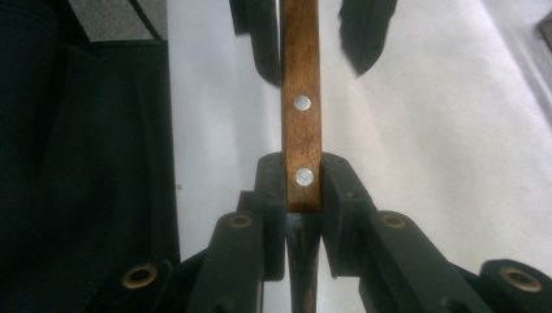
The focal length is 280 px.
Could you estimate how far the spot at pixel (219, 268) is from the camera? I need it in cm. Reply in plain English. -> From where the picture was taken, the spot at pixel (219, 268) is about 5.4 cm away.
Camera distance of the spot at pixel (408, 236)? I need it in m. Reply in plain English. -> The spot at pixel (408, 236) has a depth from the camera of 0.062 m.
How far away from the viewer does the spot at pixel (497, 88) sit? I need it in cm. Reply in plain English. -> The estimated depth of the spot at pixel (497, 88) from the camera is 17.5 cm.
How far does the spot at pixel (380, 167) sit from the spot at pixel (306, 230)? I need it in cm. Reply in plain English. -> A straight line from the spot at pixel (306, 230) to the spot at pixel (380, 167) would be 8.7 cm long.
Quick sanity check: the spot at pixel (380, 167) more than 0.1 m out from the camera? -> yes
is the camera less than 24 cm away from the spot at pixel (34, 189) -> yes
